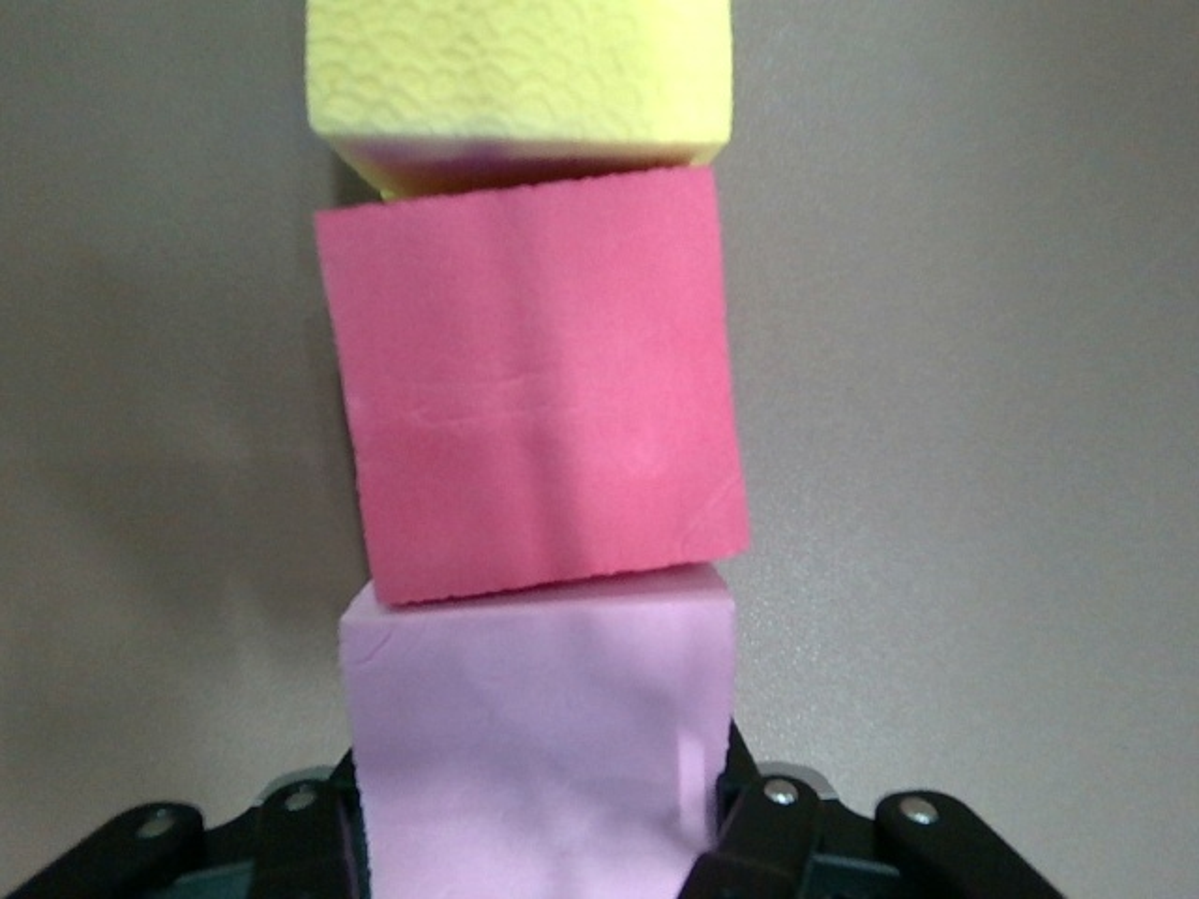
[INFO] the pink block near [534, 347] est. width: 57 mm.
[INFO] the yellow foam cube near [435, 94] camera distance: 108 mm.
